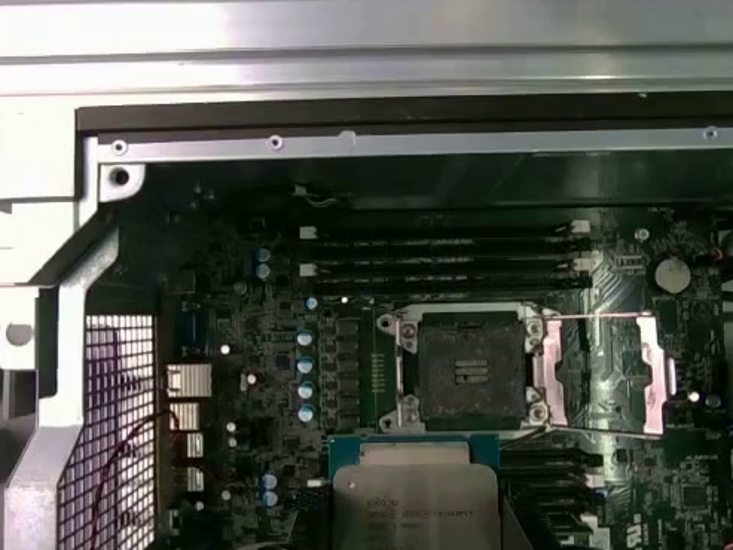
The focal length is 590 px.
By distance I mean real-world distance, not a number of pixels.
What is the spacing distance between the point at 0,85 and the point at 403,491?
0.367 metres

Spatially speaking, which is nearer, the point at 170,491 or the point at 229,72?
the point at 170,491

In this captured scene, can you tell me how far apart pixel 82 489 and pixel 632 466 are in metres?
0.273

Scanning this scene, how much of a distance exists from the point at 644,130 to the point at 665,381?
14.1cm

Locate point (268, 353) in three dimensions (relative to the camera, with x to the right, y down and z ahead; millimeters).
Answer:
(-55, 44, 331)

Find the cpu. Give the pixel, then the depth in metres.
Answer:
(412,529), 0.150 metres

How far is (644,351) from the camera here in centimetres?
28.1

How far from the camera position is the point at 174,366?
0.993 feet

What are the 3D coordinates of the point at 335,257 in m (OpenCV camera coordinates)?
(-0.017, -0.009, 0.329)

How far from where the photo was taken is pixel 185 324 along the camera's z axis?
1.066ft

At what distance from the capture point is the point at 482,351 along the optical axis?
0.325 meters

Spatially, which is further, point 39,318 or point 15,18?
point 15,18

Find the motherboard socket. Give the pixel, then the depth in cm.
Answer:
(472, 364), 32.5 cm

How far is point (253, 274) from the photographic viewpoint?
0.335 metres

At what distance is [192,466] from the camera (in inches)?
12.34

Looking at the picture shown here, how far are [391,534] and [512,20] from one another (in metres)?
0.319

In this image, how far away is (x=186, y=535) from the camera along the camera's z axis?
1.009 feet

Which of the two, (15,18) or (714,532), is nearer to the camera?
(714,532)

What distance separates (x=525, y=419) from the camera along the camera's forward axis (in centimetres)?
32.1
